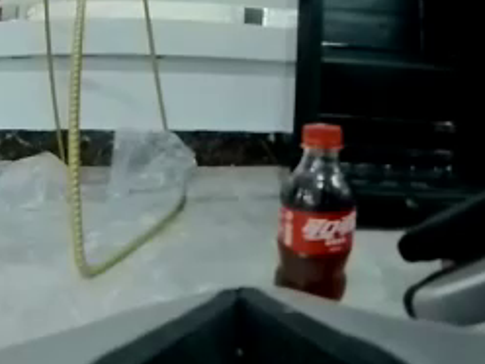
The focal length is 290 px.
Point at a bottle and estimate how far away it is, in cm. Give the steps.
Location: (317, 198)
Edge pixels: (282, 206), (354, 214)
Size in pixels = sqrt((354 - 282)**2 + (214 - 206)**2) = 72 px
Physical size ~ 5.3 cm
Depth = focal length * physical size / size in pixels = 290 * 5.3 / 72 = 21.3 cm
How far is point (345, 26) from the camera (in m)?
0.61
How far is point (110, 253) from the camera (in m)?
0.32
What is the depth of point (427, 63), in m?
0.47
